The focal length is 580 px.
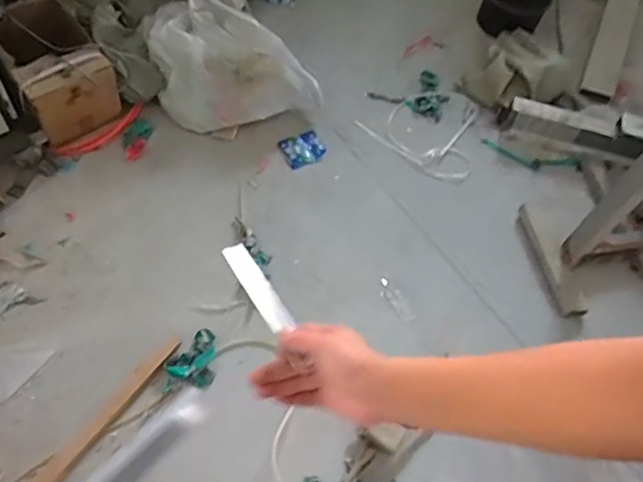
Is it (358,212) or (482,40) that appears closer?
(358,212)

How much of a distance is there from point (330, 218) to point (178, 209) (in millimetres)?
442

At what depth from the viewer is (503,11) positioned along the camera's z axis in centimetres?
219.0

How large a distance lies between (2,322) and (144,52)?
0.905 meters

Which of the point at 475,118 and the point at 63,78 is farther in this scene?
the point at 475,118

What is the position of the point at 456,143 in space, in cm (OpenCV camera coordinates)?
(42.2, -30.5, 187.9)

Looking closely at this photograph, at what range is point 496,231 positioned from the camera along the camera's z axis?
174.0 cm

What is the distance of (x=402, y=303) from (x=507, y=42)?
3.398 ft

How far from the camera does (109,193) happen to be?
5.469 feet

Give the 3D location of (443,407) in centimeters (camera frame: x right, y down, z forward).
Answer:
(9.9, 13.6, 47.8)

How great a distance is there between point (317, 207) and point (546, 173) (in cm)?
73.6

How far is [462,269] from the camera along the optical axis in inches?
64.71

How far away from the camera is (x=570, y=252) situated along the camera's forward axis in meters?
1.601

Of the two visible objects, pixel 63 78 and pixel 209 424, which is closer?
pixel 209 424

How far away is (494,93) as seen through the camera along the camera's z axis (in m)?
1.956

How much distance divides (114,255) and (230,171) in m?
0.417

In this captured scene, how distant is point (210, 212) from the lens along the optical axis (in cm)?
165.3

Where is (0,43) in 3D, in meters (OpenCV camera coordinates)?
(-0.902, -0.554, 1.600)

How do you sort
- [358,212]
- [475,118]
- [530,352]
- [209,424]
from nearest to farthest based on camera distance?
[530,352], [209,424], [358,212], [475,118]

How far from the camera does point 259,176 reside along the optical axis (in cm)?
172.5

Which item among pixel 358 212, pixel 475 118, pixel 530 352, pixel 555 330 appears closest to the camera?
pixel 530 352

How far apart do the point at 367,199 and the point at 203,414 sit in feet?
2.607

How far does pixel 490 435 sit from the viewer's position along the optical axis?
46.4 cm
